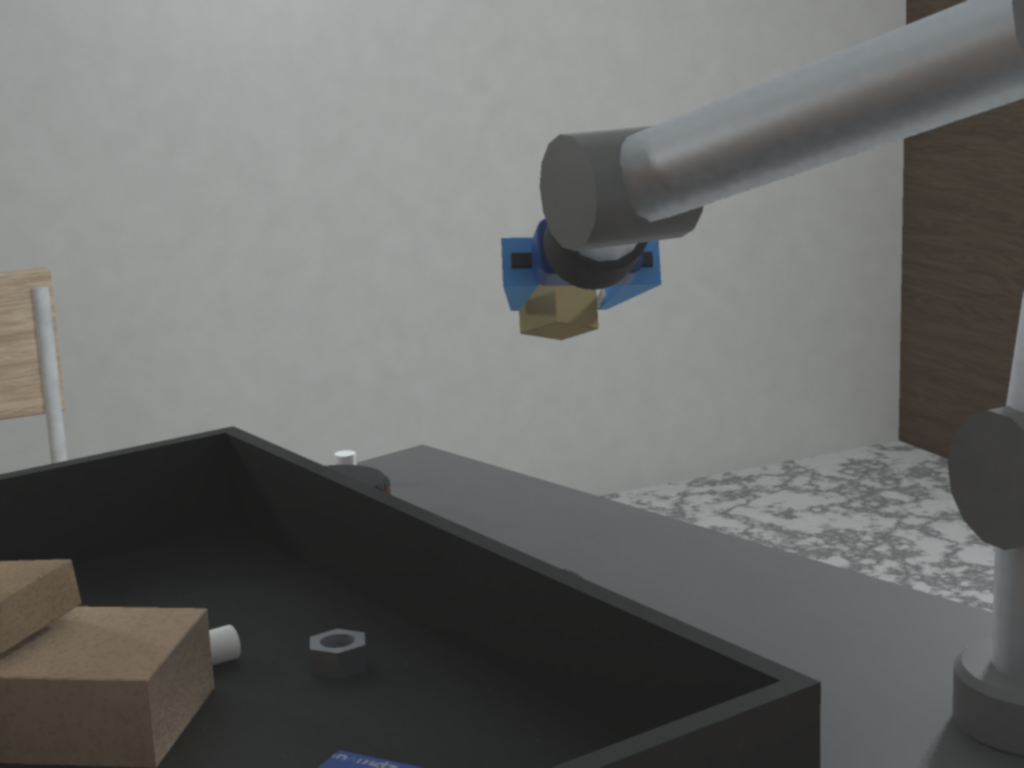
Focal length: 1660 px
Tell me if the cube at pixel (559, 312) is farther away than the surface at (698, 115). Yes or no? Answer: yes
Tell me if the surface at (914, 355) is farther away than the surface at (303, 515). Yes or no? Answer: yes
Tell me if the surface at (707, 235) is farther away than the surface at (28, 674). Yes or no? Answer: yes
